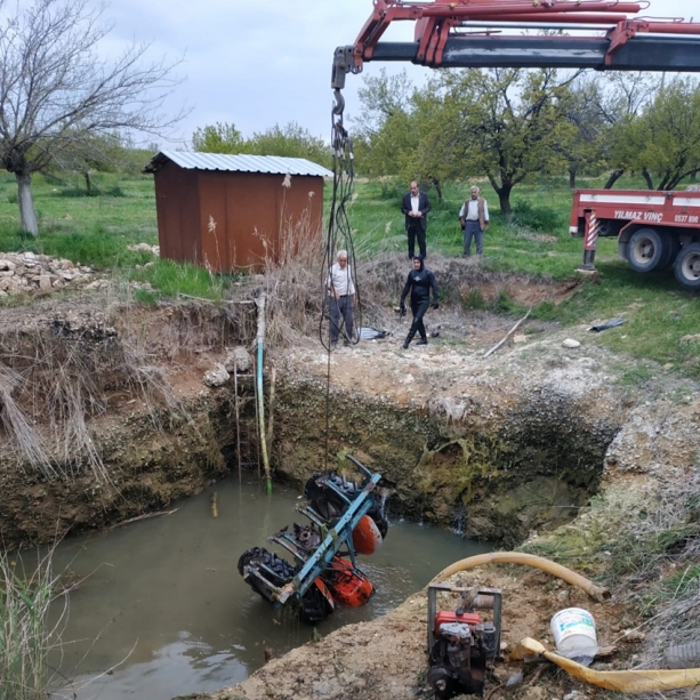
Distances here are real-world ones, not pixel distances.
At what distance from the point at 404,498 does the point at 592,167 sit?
47.0 feet

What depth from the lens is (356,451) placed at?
31.2 ft

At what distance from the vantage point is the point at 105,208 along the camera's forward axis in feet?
70.1

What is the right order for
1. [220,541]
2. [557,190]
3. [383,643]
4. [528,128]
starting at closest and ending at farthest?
1. [383,643]
2. [220,541]
3. [528,128]
4. [557,190]

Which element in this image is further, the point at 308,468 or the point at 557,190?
the point at 557,190

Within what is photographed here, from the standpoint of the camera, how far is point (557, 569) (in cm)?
502

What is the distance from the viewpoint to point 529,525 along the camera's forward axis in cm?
819

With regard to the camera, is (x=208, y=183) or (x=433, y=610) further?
(x=208, y=183)

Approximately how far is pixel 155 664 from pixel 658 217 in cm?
974

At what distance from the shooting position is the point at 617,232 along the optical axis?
38.1 ft

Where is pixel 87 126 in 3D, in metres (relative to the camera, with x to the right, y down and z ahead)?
(-5.18, -4.41, 12.46)

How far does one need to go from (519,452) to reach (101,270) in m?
8.04

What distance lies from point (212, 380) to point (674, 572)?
6958mm

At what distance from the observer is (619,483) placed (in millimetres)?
6796

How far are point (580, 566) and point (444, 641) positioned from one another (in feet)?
6.14

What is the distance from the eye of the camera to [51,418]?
8.41 metres

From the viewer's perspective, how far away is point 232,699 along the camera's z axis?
4.52 m

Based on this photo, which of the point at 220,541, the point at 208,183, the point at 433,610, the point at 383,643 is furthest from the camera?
the point at 208,183

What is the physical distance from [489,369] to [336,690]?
5837 millimetres

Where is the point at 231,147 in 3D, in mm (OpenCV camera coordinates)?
(-4819, -8198, 25613)

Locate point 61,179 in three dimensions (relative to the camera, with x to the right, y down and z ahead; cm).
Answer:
(-598, -352, 1307)

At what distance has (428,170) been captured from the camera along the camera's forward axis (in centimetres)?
1865

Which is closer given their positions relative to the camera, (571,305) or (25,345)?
(25,345)
